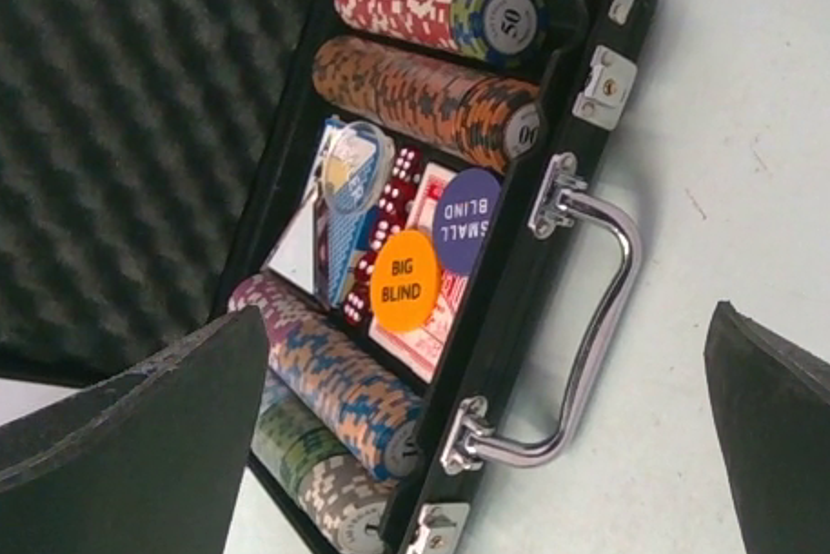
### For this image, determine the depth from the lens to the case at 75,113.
417mm

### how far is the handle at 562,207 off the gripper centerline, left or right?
right by 29mm

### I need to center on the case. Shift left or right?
left

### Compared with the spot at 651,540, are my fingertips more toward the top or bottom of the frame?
top

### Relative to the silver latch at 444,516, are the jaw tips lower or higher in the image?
higher

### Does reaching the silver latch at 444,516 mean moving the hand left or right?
left

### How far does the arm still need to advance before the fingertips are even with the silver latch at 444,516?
34mm

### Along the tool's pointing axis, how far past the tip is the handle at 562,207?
119mm

